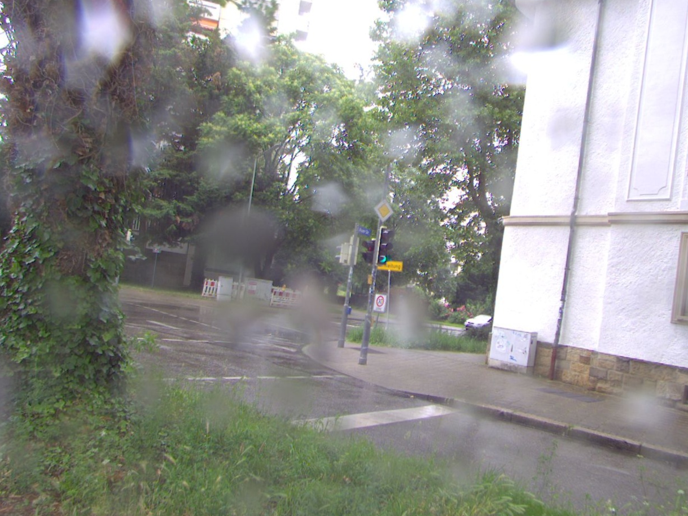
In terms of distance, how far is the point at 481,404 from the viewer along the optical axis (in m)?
9.11

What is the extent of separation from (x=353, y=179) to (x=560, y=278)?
77.6 feet

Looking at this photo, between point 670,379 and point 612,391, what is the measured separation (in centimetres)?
123

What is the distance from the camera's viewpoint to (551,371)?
1310cm

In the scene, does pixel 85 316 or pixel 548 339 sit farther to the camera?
pixel 548 339

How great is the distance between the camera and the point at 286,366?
1120 centimetres

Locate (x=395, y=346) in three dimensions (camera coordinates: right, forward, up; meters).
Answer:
(1.65, 17.47, -2.73)

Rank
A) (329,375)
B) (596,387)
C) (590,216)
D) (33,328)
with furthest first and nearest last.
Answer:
(590,216) → (596,387) → (329,375) → (33,328)

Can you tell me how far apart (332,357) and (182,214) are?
70.7ft

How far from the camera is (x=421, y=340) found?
18.5 m

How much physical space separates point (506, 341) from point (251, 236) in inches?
1019

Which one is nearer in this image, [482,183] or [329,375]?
[329,375]

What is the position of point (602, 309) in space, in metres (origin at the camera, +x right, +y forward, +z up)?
(5.93, 12.44, -1.14)

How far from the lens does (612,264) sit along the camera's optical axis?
12214 millimetres

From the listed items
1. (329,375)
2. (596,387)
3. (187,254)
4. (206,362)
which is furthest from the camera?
(187,254)

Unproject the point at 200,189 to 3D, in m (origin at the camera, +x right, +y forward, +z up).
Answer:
(-8.35, 33.42, 3.85)

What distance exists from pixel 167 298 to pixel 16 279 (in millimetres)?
7533

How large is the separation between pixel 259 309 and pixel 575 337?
21361mm

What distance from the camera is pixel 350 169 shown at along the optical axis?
36298 mm

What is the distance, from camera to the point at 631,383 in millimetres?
11450

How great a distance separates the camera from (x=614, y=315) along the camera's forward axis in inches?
474

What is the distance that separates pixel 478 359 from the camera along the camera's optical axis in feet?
54.3
